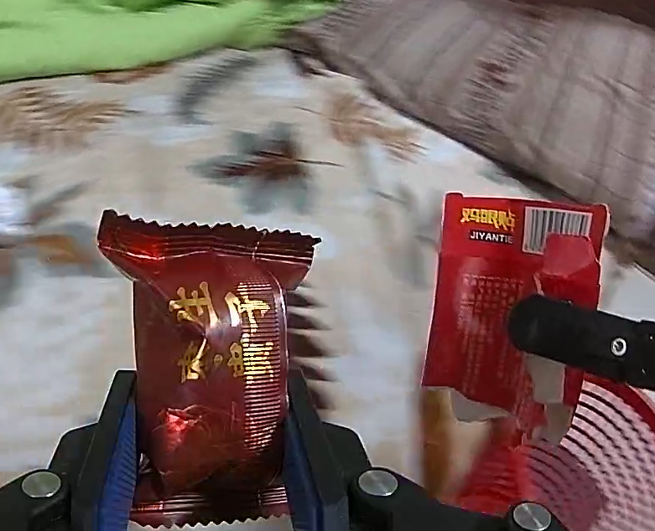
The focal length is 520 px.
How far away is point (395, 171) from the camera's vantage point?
0.53 m

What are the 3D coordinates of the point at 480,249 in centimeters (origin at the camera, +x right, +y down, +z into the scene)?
(5.8, -0.6, 18.9)

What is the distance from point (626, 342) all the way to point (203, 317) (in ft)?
0.41

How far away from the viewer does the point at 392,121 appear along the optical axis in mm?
648

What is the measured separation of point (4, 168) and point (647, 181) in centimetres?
69.9

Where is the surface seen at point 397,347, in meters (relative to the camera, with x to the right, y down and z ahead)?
(0.048, 0.055, 0.344)

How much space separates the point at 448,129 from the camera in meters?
0.66

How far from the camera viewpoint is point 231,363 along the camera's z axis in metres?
0.10

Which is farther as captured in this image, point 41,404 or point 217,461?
point 41,404

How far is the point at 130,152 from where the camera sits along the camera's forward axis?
40.0 cm

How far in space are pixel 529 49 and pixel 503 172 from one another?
0.21m

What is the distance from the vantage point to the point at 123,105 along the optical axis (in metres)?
0.48

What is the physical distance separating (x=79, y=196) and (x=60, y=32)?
285 mm

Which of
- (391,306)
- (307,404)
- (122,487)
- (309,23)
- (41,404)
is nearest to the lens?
(122,487)

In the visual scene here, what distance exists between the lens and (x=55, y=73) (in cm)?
49.4

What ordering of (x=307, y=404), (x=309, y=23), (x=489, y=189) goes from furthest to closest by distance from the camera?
1. (x=309, y=23)
2. (x=489, y=189)
3. (x=307, y=404)

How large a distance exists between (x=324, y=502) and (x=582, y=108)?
663 millimetres

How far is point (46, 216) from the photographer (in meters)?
0.33

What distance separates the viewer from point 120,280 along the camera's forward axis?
31.1cm

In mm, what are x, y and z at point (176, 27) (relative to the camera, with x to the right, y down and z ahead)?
(-186, -314, 604)

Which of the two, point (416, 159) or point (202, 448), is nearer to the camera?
point (202, 448)

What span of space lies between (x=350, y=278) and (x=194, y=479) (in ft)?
0.94
